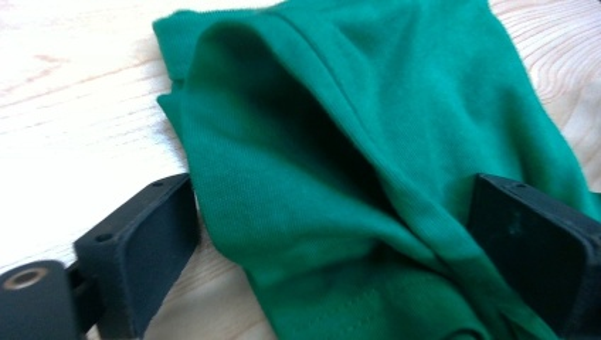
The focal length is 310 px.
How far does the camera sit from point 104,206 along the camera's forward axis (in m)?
0.096

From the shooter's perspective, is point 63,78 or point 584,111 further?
point 584,111

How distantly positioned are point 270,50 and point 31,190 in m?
0.083

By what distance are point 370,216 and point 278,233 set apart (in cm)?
2.6

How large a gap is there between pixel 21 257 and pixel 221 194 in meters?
0.059

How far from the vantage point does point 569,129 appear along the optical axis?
0.623 feet

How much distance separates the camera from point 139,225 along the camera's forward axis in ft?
0.206

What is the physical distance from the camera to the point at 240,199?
0.271ft

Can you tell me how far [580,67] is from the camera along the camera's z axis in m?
0.224

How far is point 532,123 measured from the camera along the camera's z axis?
12.6cm

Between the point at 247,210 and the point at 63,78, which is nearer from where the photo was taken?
the point at 247,210

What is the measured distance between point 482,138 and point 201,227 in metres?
0.110

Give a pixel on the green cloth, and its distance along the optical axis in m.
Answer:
[340, 176], 0.095 m

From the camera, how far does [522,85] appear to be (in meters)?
0.134

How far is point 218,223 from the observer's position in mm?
82

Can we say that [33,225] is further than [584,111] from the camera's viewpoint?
No

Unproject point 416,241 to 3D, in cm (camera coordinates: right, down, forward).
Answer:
(3.2, 2.0, 8.5)

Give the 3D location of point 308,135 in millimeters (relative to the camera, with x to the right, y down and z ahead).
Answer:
(2, -11, 98)
